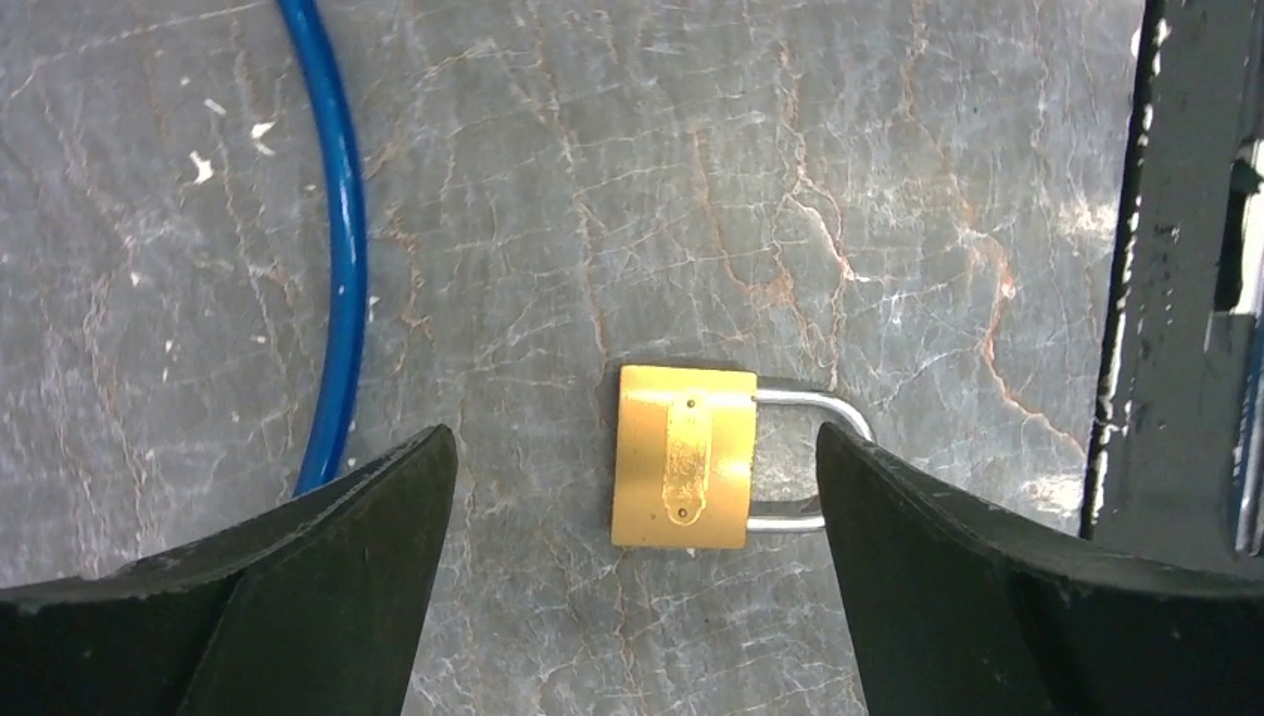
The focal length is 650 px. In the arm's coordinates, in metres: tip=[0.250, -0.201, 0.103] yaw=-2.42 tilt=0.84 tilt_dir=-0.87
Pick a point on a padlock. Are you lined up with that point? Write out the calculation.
Padlock: at (686, 406)
Going straight down, the gripper lands at: (630, 402)
Error right in the image: about 0.019 m
Error up in the image: about -0.002 m
Image right, in the arm's axes = (cos(yaw), sin(yaw)) = (cos(-2.42), sin(-2.42)) = (-0.751, -0.661)
Image up, in the arm's axes = (-sin(yaw), cos(yaw)) = (0.661, -0.751)
Move = error right * image right + error up * image up = 0.019 * (-0.751, -0.661) + (-0.002) * (0.661, -0.751) = (-0.016, -0.011) m
Goal = tip + move = (0.250, -0.201) + (-0.016, -0.011) = (0.234, -0.212) m
Distance to move = sqrt((-0.016)^2 + (-0.011)^2) = 0.019 m
Lined up (within 0.02 m)? 0.019 < 0.02, so yes
